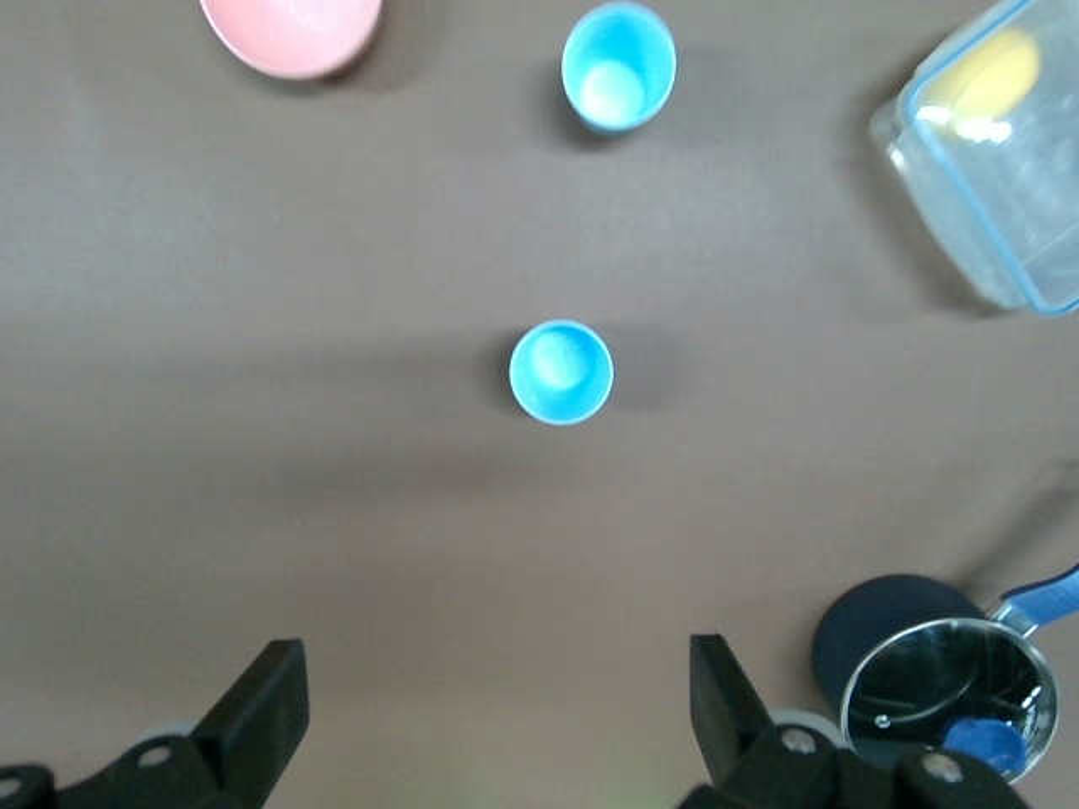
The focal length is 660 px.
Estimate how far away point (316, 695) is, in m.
0.645
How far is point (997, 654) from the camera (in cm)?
54.5
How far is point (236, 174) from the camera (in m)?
0.541
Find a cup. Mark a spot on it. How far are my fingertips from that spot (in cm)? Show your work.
Where the fingertips would meet: at (500, 644), depth ≈ 16.4 cm
Cup: at (619, 59), depth ≈ 49.3 cm
Ahead = object depth - fingertip depth = 49.3 - 16.4 = 32.9 cm
Right of the fingertips ≈ 6.8 cm
Down from the fingertips ≈ -32.4 cm
Straight-line distance = √(ahead² + right² + down²) = √(32.9² + 6.8² + (-32.4)²) = 46.7 cm
